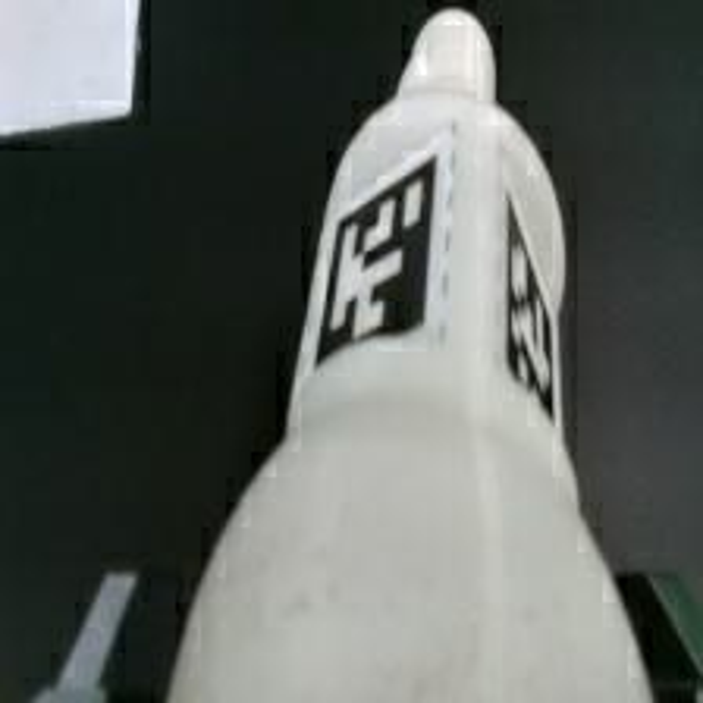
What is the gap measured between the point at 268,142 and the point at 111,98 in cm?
4.6

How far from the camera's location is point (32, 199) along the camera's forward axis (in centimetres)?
13.0

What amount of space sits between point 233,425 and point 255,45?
0.225 ft

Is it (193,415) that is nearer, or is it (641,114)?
(193,415)

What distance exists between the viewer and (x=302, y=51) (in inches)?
5.72

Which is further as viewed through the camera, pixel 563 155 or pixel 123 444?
pixel 563 155

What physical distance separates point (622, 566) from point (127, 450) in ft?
0.354

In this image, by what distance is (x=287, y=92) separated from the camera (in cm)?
14.1

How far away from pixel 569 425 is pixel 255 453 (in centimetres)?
7.1

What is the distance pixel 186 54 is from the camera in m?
0.145

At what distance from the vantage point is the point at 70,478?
109 millimetres

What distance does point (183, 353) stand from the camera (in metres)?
0.117

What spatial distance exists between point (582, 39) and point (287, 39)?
87 millimetres

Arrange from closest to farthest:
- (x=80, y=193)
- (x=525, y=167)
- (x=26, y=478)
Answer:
(x=525, y=167)
(x=26, y=478)
(x=80, y=193)

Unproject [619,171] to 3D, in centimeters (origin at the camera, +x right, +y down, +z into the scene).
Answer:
(7.1, -2.6, 13.3)

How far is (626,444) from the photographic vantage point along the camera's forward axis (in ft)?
0.367

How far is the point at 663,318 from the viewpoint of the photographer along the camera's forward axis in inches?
4.77

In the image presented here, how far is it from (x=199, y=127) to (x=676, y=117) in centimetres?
13.3

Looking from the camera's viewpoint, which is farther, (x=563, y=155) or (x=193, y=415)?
(x=563, y=155)

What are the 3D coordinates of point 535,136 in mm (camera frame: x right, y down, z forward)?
(49, -32, 136)

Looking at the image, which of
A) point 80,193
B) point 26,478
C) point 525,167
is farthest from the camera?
point 80,193

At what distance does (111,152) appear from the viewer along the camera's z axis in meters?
0.134

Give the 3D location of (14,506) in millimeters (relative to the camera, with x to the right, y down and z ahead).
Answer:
(-74, 19, 107)
